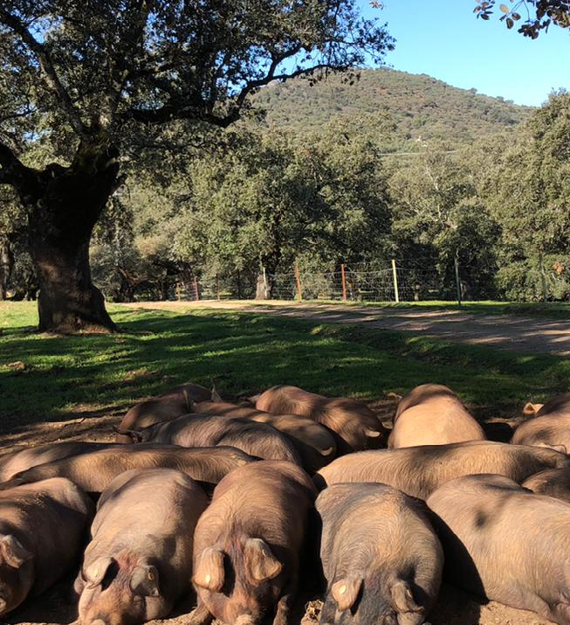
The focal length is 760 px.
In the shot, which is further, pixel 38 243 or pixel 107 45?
pixel 38 243

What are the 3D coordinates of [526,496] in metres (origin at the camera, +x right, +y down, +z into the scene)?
(1.38, 1.05, 4.35)

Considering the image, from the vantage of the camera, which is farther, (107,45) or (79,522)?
(107,45)

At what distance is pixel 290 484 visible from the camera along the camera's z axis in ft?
15.6

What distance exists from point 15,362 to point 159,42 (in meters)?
6.66

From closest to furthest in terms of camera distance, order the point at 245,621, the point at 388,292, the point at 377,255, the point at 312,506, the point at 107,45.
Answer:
the point at 245,621, the point at 312,506, the point at 107,45, the point at 388,292, the point at 377,255

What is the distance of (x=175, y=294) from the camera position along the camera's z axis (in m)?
48.2

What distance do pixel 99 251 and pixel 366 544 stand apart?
160ft

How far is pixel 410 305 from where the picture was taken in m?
26.2

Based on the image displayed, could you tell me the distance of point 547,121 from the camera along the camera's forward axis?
31638 mm

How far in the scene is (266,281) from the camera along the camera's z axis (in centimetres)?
3915

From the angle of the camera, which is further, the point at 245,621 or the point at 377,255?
the point at 377,255

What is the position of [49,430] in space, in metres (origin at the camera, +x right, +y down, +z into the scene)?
(-2.65, 1.33, 8.55)

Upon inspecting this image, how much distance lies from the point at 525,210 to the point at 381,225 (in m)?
12.4

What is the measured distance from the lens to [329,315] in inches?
909

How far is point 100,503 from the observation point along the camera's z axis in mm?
4876

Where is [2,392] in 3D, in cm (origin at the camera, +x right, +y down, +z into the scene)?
(-399, 112, 1075)

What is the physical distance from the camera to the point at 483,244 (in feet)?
152

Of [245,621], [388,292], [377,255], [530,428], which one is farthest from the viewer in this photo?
[377,255]

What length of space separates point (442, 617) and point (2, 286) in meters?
43.8

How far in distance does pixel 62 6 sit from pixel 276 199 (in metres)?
26.3

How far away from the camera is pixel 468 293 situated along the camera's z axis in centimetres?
4338

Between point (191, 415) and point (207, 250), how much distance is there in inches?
1344
